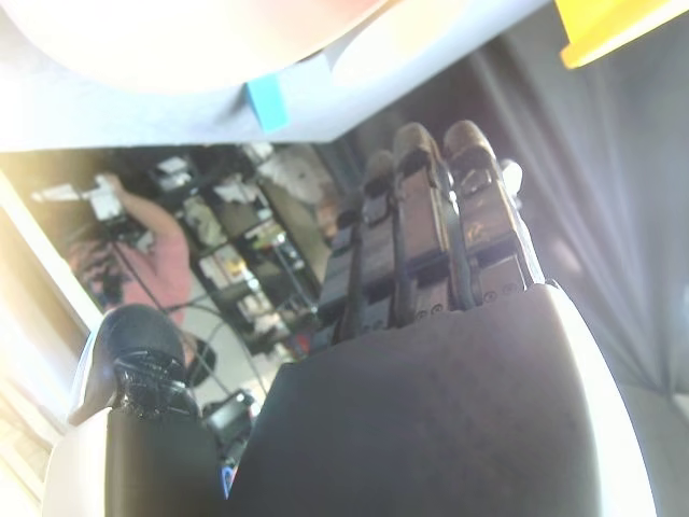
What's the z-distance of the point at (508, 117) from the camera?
Close to 74.1 cm.

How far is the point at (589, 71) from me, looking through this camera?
That's 67.6 cm.

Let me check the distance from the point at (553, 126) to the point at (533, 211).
Just about 17.5 cm.

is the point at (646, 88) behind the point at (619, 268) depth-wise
Nope.

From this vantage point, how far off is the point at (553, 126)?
Looks like 72.4 cm.

